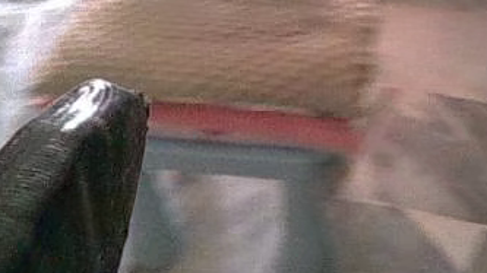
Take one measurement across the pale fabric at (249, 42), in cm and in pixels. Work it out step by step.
Actual size ≈ 43.2 cm
Opposite edges: (66, 28), (375, 52)
Apparent size = √((375 - 66)² + (52 - 28)²) = 310 px
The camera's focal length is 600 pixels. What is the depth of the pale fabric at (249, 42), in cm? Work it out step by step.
Distance from the camera = focal length · actual size / apparent size = 600 · 43.2 / 310 = 83.6 cm
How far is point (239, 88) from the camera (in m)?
0.743
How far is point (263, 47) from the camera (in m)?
0.785
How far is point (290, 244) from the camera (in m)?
0.927
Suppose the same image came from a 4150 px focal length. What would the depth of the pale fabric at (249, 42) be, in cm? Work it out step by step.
Distance from the camera = focal length · actual size / apparent size = 4150 · 43.2 / 310 = 578.3 cm
